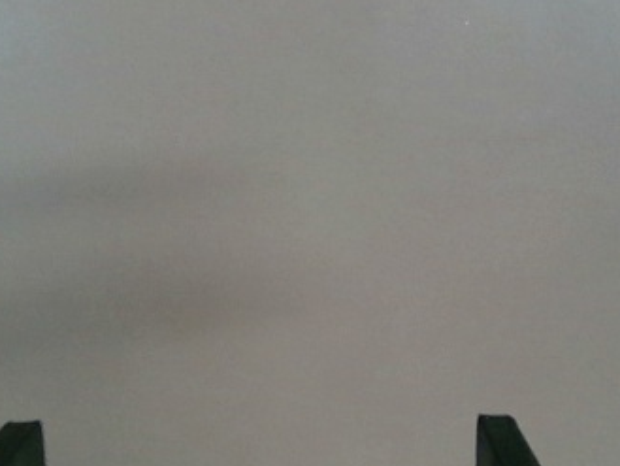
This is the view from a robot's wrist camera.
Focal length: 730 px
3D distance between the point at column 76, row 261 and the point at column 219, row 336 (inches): 5
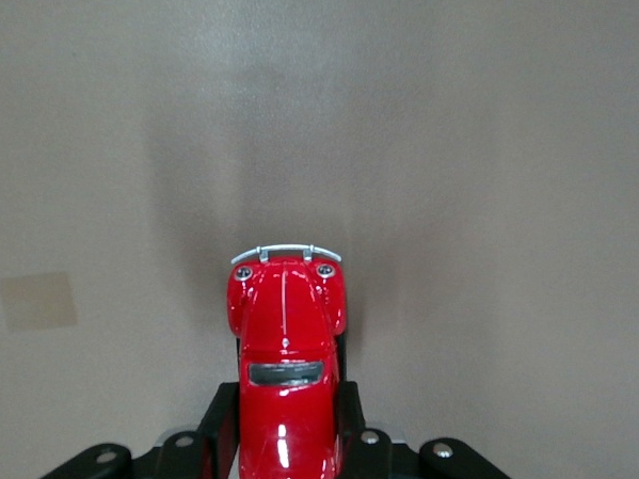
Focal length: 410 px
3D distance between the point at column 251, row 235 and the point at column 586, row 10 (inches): 6
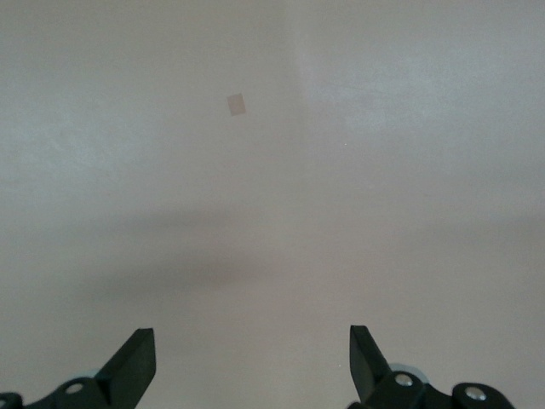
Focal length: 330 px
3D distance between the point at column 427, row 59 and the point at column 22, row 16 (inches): 24
